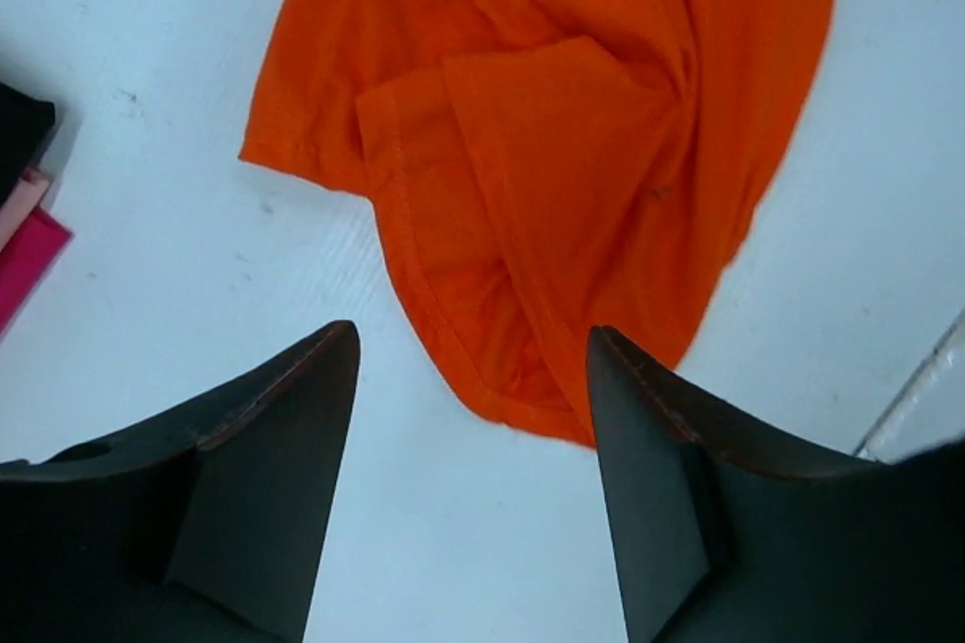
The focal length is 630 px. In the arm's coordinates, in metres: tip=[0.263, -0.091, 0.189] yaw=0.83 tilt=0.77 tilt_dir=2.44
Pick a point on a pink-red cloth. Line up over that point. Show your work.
Pink-red cloth: pixel (33, 247)
Where the gripper would land: (496, 263)
Offset right in the picture ≈ -0.237 m
Offset up in the picture ≈ 0.004 m
Picture right, in the arm's axes = (cos(yaw), sin(yaw)) = (cos(0.83), sin(0.83)) = (0.675, 0.738)
Picture up, in the arm's axes = (-sin(yaw), cos(yaw)) = (-0.738, 0.675)
Move = offset right × picture right + offset up × picture up = -0.237 × (0.675, 0.738) + 0.004 × (-0.738, 0.675) = (-0.163, -0.172) m
Goal = tip + move = (0.263, -0.091) + (-0.163, -0.172) = (0.100, -0.263) m
Length of the move = √((-0.163)² + (-0.172)²) = 0.237 m
Lined up to begin with (within 0.02 m)? 0.237 ≥ 0.02, so no
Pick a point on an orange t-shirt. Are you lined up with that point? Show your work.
Orange t-shirt: pixel (556, 62)
Where the gripper would land: (496, 263)
Offset right in the picture ≈ 0.026 m
Offset up in the picture ≈ 0.092 m
Picture right, in the arm's axes = (cos(yaw), sin(yaw)) = (cos(0.83), sin(0.83)) = (0.675, 0.738)
Picture up, in the arm's axes = (-sin(yaw), cos(yaw)) = (-0.738, 0.675)
Move = offset right × picture right + offset up × picture up = 0.026 × (0.675, 0.738) + 0.092 × (-0.738, 0.675) = (-0.050, 0.081) m
Goal = tip + move = (0.263, -0.091) + (-0.050, 0.081) = (0.213, -0.010) m
Length of the move = √((-0.050)² + 0.081²) = 0.095 m
Lined up (within 0.02 m)? 0.095 ≥ 0.02, so no
